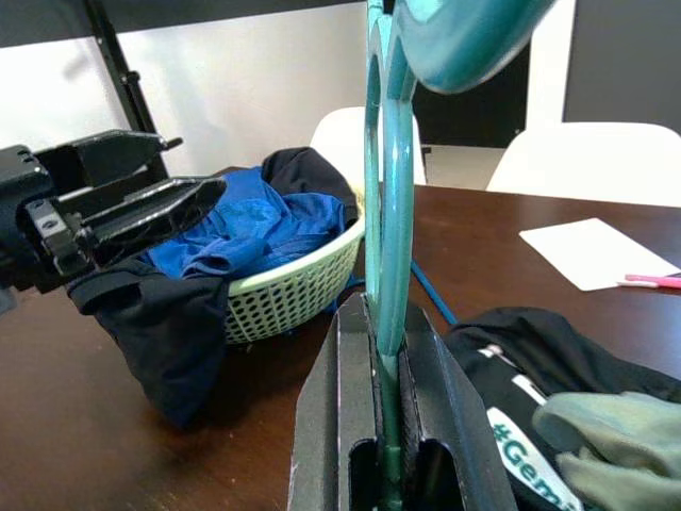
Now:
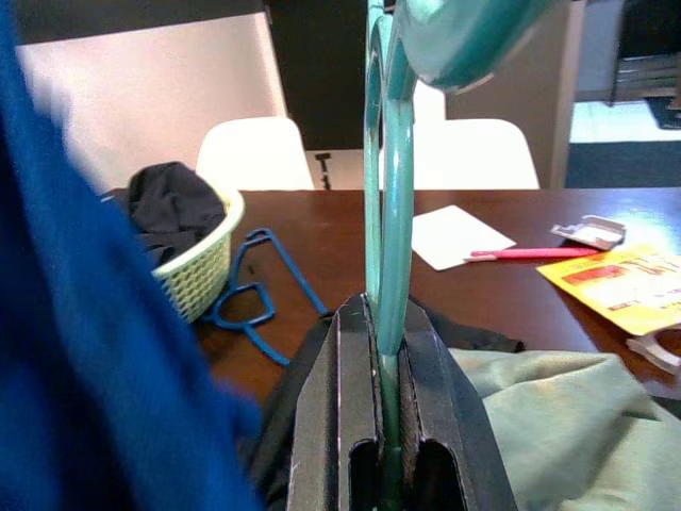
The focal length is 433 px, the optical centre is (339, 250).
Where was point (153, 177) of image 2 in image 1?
[285, 161]
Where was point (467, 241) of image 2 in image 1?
[619, 261]
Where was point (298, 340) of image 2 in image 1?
hidden
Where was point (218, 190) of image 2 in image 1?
[349, 180]
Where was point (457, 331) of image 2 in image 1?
[615, 366]
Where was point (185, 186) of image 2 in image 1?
[316, 173]
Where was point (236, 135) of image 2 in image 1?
[352, 124]
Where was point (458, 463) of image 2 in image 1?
on the gripper
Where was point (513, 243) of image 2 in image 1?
[677, 269]
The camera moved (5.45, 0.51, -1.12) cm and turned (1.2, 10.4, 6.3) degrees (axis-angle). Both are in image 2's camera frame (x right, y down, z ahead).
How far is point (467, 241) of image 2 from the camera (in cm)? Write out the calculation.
Same point in image 1: (619, 261)
Lens distortion: small
With the camera's turn undone = (619, 261) rotated by (-1.2, -10.4, -6.3) degrees = (518, 245)
Parallax in x = 518 - 467 = 51 px
Pixels from centre = 518 - 339 = 179 px
Depth = (focal length * move right - pixels from centre * move ahead) / parallax = (433 * 5.45 - 179 * (-1.12)) / 51 = (2359.85 - (-200.48)) / 51 = 2560.33 / 51 = 50.2 cm
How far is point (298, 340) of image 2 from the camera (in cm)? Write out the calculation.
Same point in image 1: hidden, so can't triangulate
Depth by eye ~ 40.1 cm
